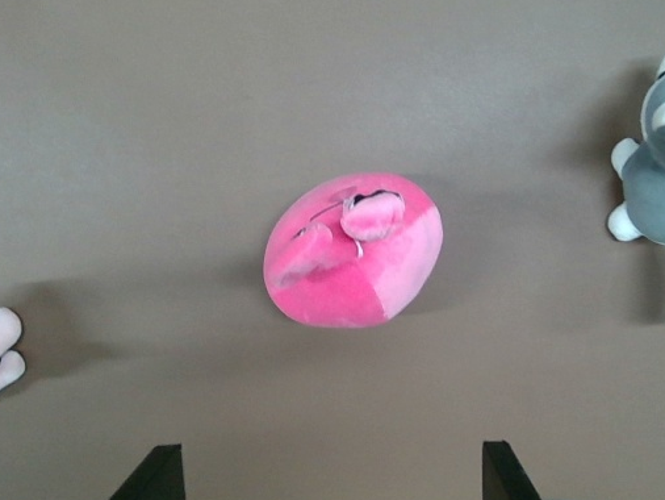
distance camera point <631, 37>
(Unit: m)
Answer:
0.525 meters
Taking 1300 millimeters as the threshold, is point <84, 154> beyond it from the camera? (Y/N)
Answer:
N
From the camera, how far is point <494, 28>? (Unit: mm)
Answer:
539 millimeters
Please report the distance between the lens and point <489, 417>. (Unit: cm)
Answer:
60.0 centimeters
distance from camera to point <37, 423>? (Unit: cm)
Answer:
65.9 centimeters
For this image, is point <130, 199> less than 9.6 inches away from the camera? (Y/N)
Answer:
N
